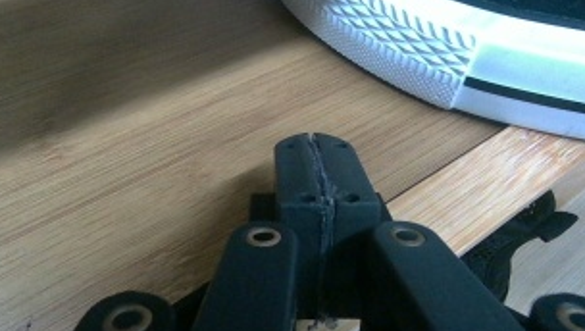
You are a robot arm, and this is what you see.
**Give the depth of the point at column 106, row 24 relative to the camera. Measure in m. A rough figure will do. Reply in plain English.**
The point at column 106, row 24 appears at a camera distance of 0.15 m.

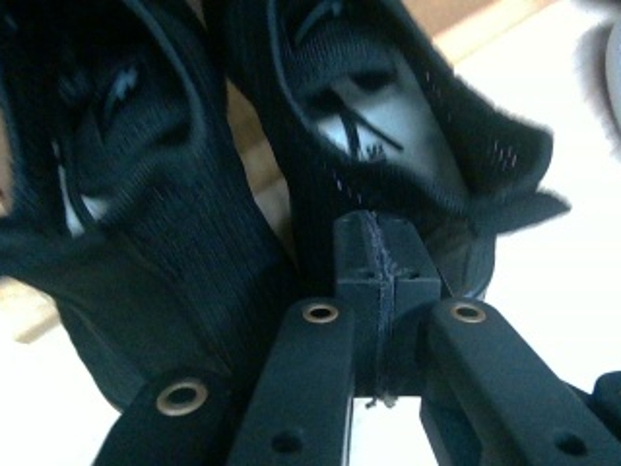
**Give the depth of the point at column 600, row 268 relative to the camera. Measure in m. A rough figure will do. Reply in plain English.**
The point at column 600, row 268 appears at a camera distance of 0.20 m.

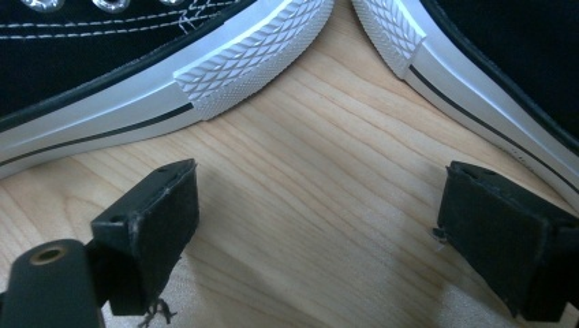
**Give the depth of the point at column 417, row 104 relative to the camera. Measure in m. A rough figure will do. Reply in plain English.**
The point at column 417, row 104 appears at a camera distance of 0.12 m.

